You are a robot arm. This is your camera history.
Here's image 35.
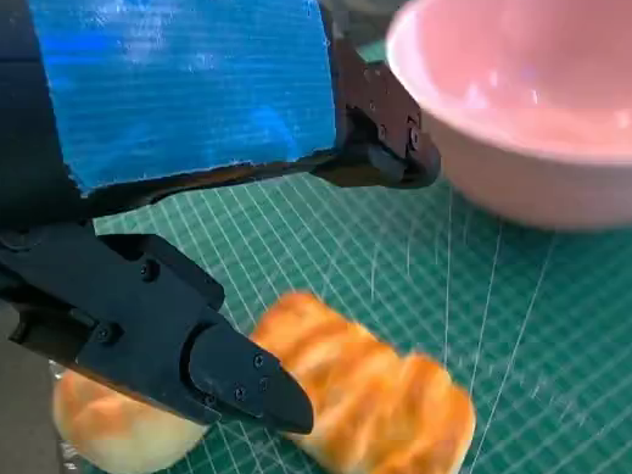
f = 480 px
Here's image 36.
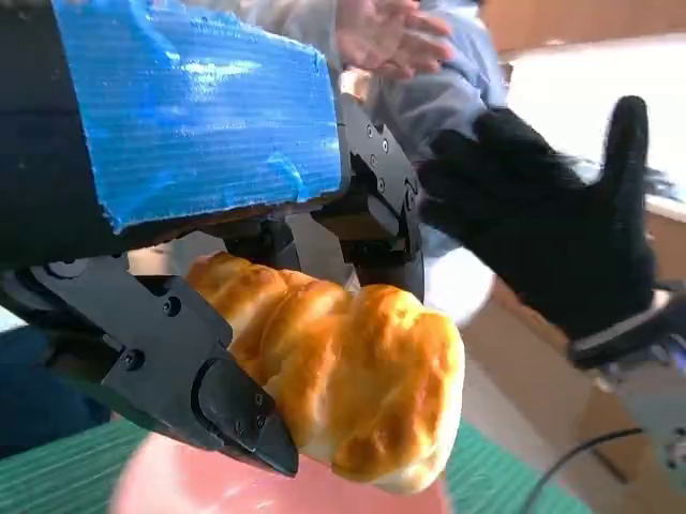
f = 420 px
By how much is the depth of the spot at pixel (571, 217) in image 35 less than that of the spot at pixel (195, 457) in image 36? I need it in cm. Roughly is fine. 6 centimeters.
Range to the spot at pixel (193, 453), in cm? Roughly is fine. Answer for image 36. Approx. 29 centimeters.
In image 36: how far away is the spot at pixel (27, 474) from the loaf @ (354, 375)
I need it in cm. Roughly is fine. Approx. 37 centimeters.
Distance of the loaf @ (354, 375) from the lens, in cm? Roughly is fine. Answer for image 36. Approx. 12 centimeters.
